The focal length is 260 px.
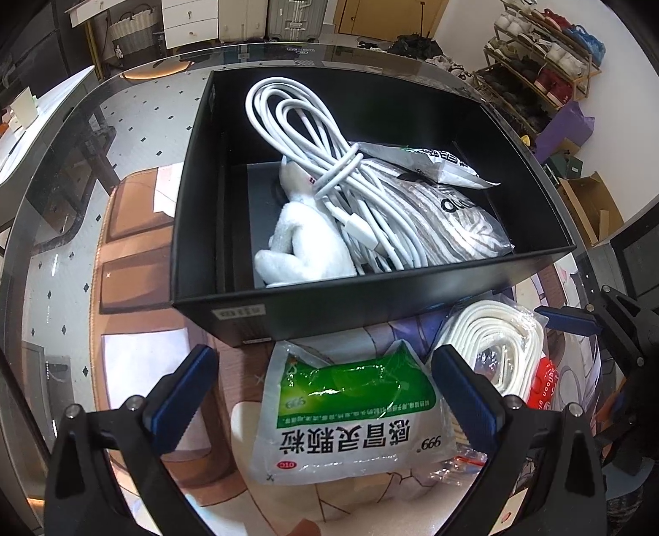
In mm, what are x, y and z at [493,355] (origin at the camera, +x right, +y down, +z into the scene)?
(90, 47, 115)

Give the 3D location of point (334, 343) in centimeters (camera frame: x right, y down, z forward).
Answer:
(0.2, 3.7, 12.5)

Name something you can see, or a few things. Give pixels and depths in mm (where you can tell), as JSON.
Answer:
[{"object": "green-and-white medicine bag", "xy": [348, 418], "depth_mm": 85}, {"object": "silver sachet", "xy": [445, 160]}, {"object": "black box", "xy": [369, 287], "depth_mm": 65}, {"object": "white plush toy", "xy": [302, 240], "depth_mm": 109}, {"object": "coiled white cable", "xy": [302, 131]}]

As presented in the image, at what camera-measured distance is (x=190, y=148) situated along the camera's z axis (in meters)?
0.07

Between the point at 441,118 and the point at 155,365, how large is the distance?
0.746 ft

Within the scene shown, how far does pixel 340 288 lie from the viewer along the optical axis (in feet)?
0.20

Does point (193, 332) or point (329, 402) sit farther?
point (193, 332)

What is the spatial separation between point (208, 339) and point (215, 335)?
0.130 feet

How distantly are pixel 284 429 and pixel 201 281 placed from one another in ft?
0.20

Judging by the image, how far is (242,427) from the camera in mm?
99

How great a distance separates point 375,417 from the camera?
8.5 cm

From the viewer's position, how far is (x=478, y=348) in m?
0.12

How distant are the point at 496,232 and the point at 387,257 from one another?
69mm

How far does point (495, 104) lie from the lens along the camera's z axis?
715mm

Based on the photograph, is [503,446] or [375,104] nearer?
[503,446]

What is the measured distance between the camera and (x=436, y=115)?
0.468 ft

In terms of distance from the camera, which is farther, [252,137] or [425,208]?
[252,137]

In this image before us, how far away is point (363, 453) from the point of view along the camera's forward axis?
0.257 ft
